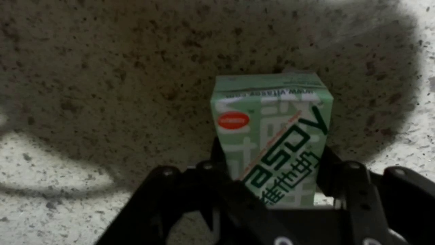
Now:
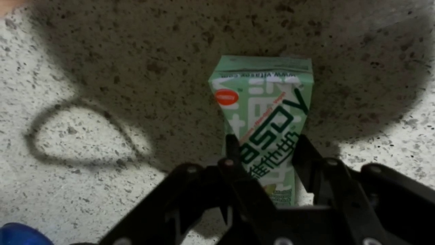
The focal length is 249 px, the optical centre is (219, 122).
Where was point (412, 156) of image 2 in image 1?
hidden
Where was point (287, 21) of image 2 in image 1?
[197, 56]
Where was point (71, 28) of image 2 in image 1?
out of view
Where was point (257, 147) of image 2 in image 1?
moved
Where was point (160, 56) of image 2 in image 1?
[74, 94]
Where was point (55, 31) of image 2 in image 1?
out of view
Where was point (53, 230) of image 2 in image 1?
out of view
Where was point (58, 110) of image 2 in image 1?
out of view
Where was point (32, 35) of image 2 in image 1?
out of view
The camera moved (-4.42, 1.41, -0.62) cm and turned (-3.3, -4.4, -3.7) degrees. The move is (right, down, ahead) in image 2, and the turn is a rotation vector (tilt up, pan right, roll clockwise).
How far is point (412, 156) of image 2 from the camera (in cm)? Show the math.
Same point in image 1: hidden, so can't triangulate
Depth ≈ 20.2 cm
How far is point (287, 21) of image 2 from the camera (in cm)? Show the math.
Same point in image 1: (197, 56)
Lens distortion: small
Without the rotation = (197, 56) rotated by (3.3, 4.4, 3.7) degrees = (221, 40)
Parallax in x = 221 - 287 = -66 px
Pixels from centre = 221 - 219 = 2 px
Depth = (focal length × move right - pixels from centre × move ahead) / parallax = (249 × (-4.42) - 2 × (-0.62)) / (-66) = (-1100.58 - (-1.24)) / (-66) = -1099.34 / (-66) = 16.7 cm
